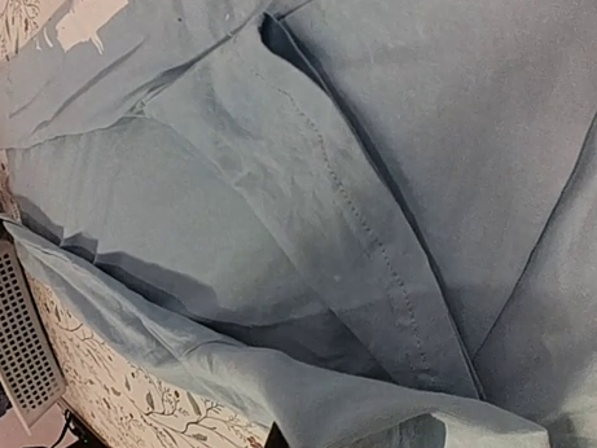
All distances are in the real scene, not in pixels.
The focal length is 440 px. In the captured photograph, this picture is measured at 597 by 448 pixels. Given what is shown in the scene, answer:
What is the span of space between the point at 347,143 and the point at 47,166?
346 mm

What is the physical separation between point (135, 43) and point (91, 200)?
0.159 meters

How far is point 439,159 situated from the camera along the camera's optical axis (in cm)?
13.2

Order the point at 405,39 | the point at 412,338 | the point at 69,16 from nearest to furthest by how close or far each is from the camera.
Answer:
the point at 405,39 → the point at 412,338 → the point at 69,16

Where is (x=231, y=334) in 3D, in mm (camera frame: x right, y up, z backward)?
(-38, -63, -242)

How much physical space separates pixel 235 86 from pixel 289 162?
0.037m

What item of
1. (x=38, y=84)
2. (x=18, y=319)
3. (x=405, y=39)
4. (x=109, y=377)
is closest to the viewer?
(x=405, y=39)

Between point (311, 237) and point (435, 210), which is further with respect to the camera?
point (311, 237)

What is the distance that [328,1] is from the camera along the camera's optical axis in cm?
13.8

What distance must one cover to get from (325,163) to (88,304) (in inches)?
11.95

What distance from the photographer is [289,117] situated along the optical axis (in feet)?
0.500

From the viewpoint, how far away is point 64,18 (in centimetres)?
24.5

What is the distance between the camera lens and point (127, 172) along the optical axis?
0.270 metres

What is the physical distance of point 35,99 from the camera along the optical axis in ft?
1.094

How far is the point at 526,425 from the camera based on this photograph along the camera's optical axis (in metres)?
0.128

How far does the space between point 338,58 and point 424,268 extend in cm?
7.7

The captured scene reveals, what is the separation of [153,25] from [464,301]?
0.182 m

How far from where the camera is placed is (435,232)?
14.0cm

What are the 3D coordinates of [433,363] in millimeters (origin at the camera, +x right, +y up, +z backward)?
(49, -51, -150)

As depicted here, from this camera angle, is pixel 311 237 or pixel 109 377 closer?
pixel 311 237

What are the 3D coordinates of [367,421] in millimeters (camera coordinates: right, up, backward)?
(16, -45, -93)

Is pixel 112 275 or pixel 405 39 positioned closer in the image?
pixel 405 39

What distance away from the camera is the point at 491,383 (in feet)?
0.471
